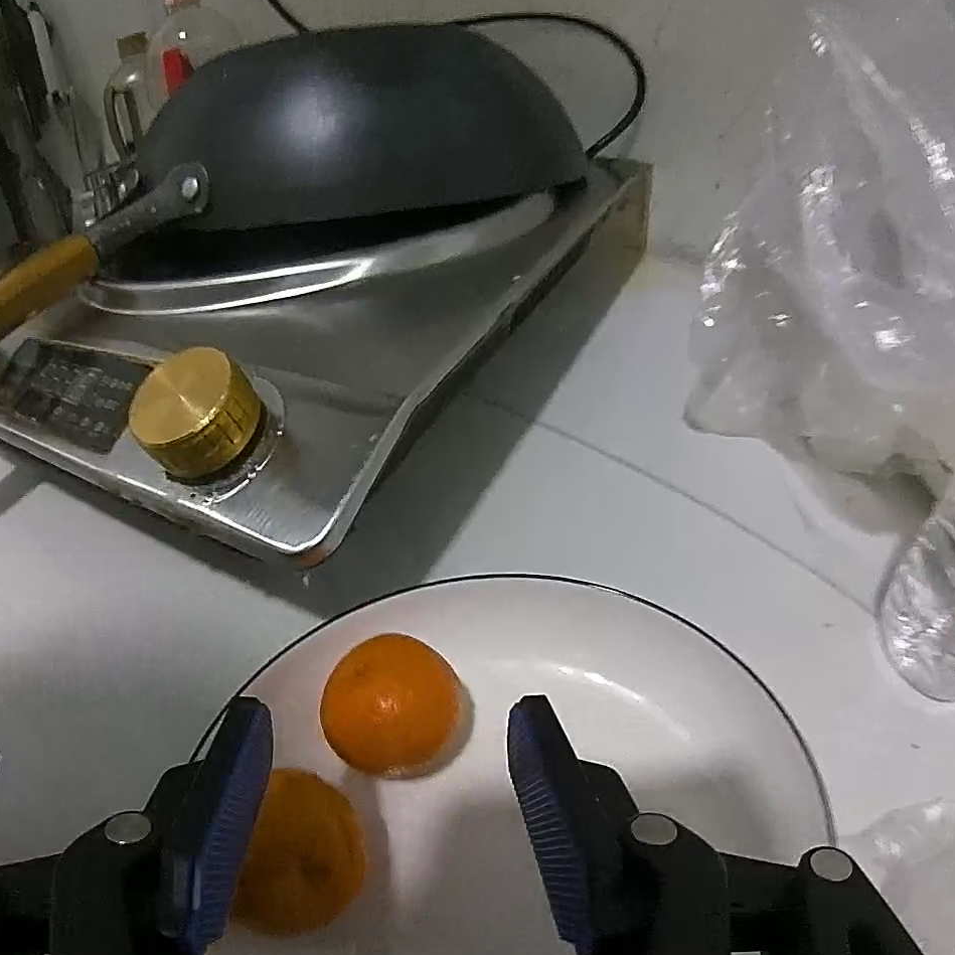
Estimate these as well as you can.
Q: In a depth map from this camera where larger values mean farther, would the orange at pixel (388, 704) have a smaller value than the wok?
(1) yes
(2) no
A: 1
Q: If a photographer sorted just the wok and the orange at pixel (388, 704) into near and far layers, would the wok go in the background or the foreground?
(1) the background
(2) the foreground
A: 1
